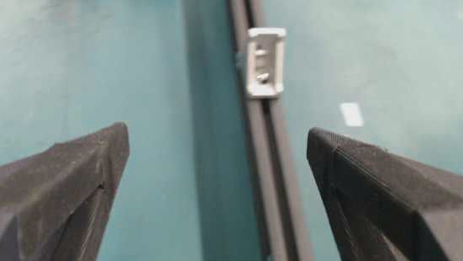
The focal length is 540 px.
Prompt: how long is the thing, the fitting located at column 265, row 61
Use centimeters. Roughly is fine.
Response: 4 cm

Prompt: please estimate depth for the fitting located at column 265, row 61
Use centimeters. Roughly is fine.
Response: 31 cm

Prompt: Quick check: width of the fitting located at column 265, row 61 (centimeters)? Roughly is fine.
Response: 2 cm

